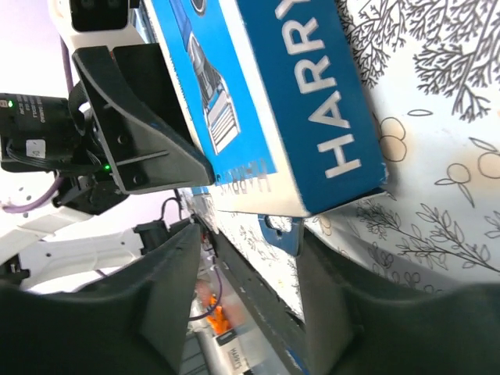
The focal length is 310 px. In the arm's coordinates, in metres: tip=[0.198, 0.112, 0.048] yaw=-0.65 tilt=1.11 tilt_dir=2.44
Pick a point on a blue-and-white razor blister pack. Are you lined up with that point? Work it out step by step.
Blue-and-white razor blister pack: pixel (262, 70)
Spot straight below the gripper: (315, 202)
Gap right in the image ≈ 0.001 m
Gap up in the image ≈ 0.080 m
Image right, in the arm's axes = (cos(yaw), sin(yaw)) = (cos(-0.65), sin(-0.65)) = (0.796, -0.605)
Image up, in the arm's axes = (-sin(yaw), cos(yaw)) = (0.605, 0.796)
Move = gap right × image right + gap up × image up = 0.001 × (0.796, -0.605) + 0.080 × (0.605, 0.796) = (0.049, 0.063) m
Target = tip + move = (0.198, 0.112) + (0.049, 0.063) = (0.247, 0.175) m
Distance to move = √(0.049² + 0.063²) = 0.080 m
Lined up (within 0.02 m)? 0.080 ≥ 0.02, so no
